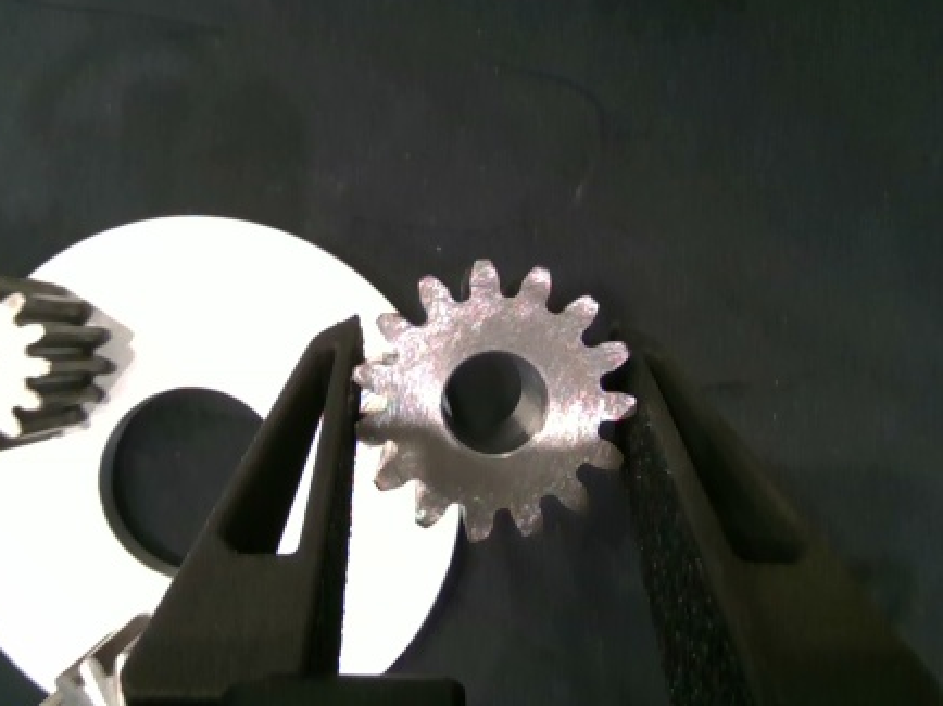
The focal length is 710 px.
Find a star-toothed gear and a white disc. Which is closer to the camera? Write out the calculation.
Star-toothed gear: at (470, 446), depth ≈ 10.5 cm
White disc: at (222, 292), depth ≈ 18.0 cm
Depths: 10.5 < 18.0
Closer to the camera: star-toothed gear
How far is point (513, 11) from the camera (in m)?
0.184
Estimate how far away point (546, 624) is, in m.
0.189
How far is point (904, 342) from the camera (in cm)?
18.5
